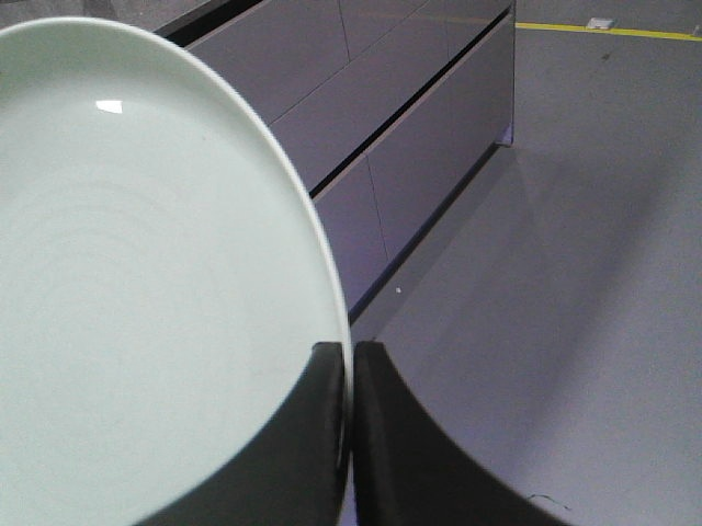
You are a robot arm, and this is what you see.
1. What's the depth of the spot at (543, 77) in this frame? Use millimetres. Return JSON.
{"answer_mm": 2279}
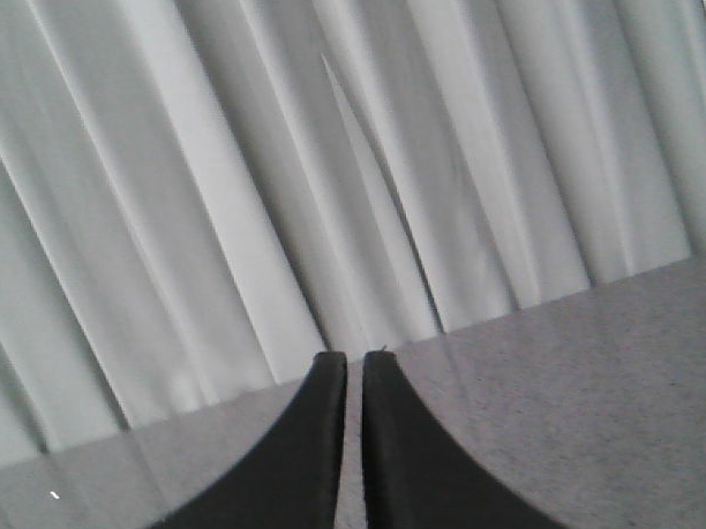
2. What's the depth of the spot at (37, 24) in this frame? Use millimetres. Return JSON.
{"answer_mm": 745}
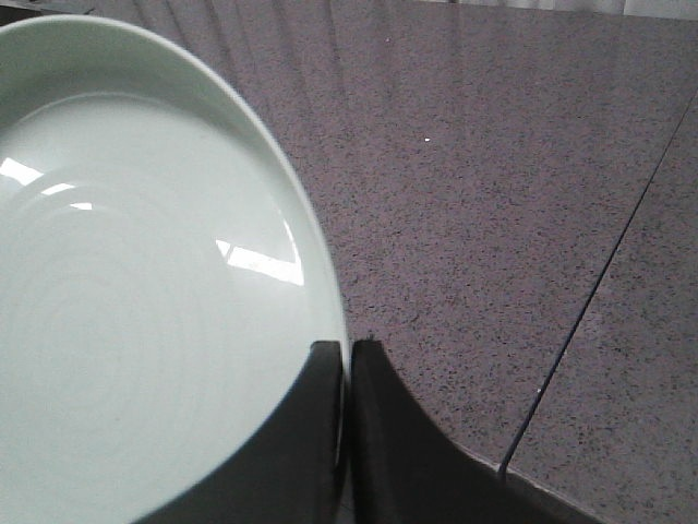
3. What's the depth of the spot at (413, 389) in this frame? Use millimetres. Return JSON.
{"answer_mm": 370}
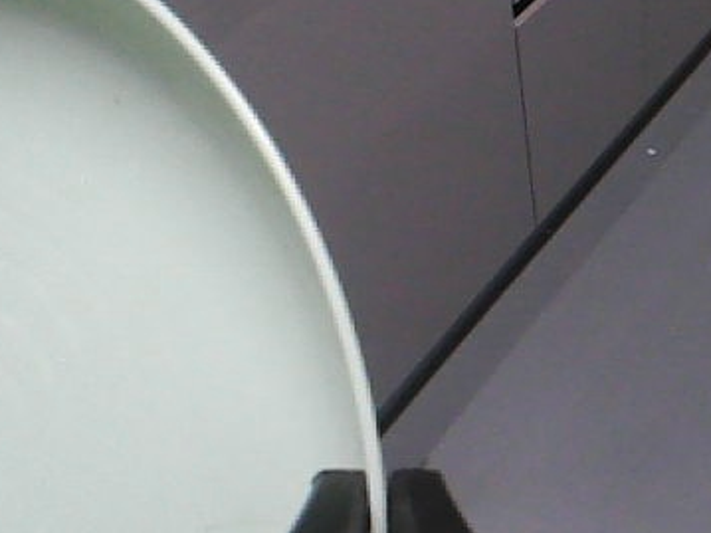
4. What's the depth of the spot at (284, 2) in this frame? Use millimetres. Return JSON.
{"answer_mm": 941}
